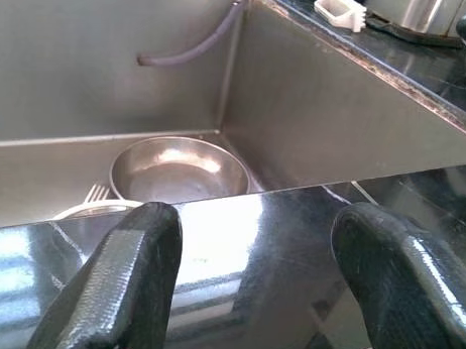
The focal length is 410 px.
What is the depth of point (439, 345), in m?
0.06
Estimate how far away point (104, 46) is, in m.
0.50
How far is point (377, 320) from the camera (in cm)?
8.0
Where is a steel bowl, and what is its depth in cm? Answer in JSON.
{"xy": [163, 168], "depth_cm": 55.0}
